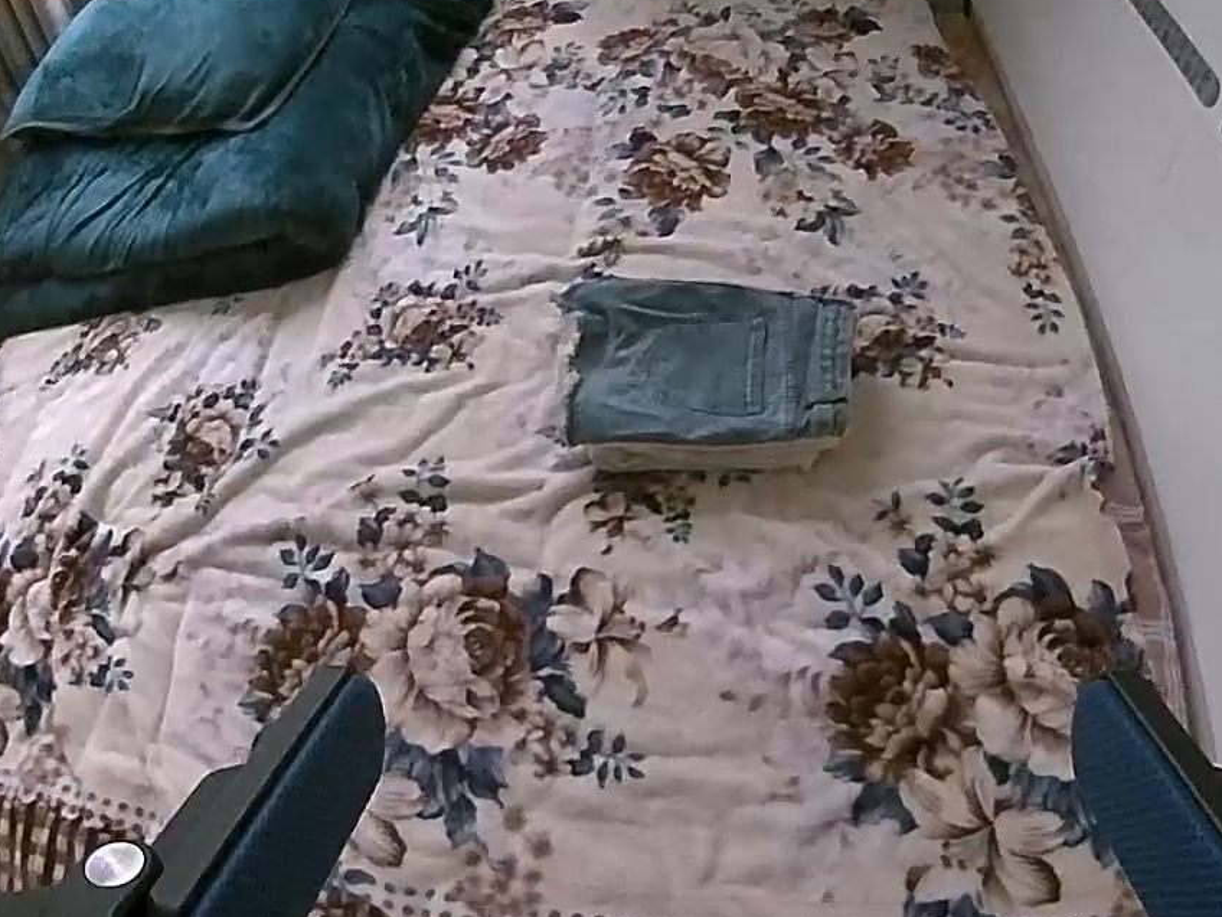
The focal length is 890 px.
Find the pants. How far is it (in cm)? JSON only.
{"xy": [711, 364], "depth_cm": 107.1}
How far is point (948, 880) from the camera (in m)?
0.757
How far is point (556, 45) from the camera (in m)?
1.654
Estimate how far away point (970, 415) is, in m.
1.083
